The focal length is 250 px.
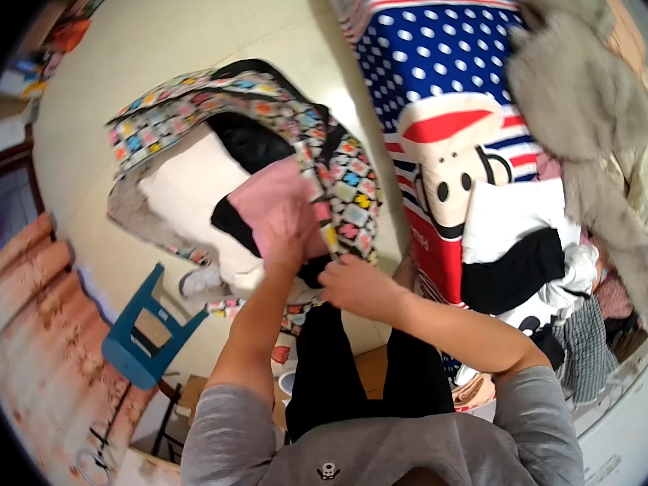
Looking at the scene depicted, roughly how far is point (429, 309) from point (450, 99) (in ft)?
1.204

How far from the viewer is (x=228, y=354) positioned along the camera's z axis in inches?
10.70

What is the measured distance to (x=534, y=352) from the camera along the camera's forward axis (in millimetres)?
201

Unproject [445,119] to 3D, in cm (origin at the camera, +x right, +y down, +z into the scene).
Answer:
(21.4, -22.5, 37.2)

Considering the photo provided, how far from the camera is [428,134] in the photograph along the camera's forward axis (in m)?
0.386

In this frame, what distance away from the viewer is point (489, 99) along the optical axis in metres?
0.351

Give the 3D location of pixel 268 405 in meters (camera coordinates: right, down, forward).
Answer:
(-0.067, 0.182, 0.233)

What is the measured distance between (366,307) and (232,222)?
1.218 ft

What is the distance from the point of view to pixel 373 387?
2.938 feet

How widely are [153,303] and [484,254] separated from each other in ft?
3.946

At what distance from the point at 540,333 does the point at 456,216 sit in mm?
512

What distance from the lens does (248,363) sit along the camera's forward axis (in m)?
0.264

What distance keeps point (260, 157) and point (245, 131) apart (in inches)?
3.14

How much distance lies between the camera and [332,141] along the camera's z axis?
0.508 metres

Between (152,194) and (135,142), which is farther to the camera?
(152,194)

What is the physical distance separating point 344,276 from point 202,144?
0.418m

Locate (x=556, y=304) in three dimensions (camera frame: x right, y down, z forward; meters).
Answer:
(0.598, 0.163, 0.419)

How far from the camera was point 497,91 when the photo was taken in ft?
1.117

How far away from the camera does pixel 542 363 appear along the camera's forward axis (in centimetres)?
18.5
